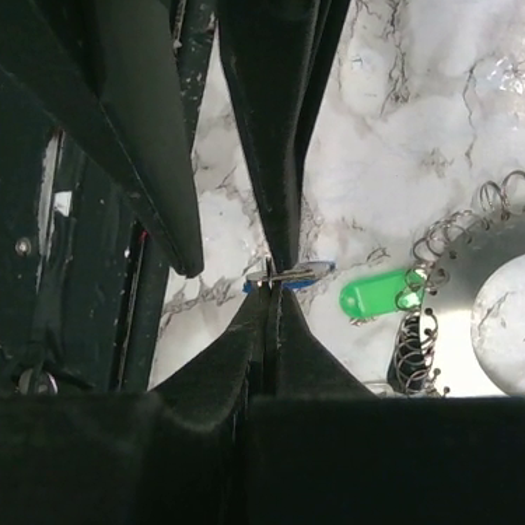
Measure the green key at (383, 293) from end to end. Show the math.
Real size ≈ 5.0 cm
Edge pixels: (339, 304), (425, 284)
Size in pixels = sqrt((425 - 339)^2 + (304 - 284)^2) = 88 px
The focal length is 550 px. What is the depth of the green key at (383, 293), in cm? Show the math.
Distance = focal length * real size / size in pixels = 550 * 5.0 / 88 = 31.2 cm
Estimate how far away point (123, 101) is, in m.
0.11
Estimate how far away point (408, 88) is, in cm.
29.8
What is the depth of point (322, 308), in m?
0.33
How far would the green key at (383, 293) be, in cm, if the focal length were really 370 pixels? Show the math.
Distance = focal length * real size / size in pixels = 370 * 5.0 / 88 = 21.0 cm
